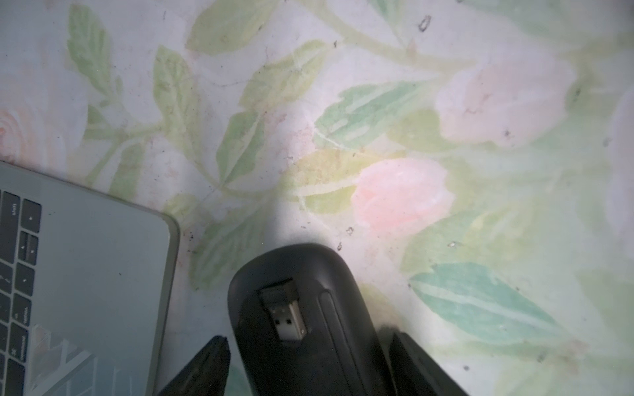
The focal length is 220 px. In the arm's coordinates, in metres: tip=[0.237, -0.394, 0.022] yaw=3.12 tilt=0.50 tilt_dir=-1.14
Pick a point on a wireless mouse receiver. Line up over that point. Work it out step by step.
Wireless mouse receiver: at (285, 314)
Spot straight below the gripper: (310, 338)
Offset right in the image: about -0.004 m
Offset up in the image: about 0.018 m
Image right, in the arm's axes = (cos(yaw), sin(yaw)) = (cos(3.12), sin(3.12)) = (-1.000, 0.022)
Image up, in the arm's axes = (-sin(yaw), cos(yaw)) = (-0.022, -1.000)
Move = offset right * image right + offset up * image up = -0.004 * (-1.000, 0.022) + 0.018 * (-0.022, -1.000) = (0.004, -0.018) m
New position = tip + move = (0.237, -0.394) + (0.004, -0.018) = (0.241, -0.412) m
Length of the move = sqrt(0.004^2 + (-0.018)^2) = 0.018 m
Lined up before moving (within 0.02 m)? 0.018 < 0.02, so yes
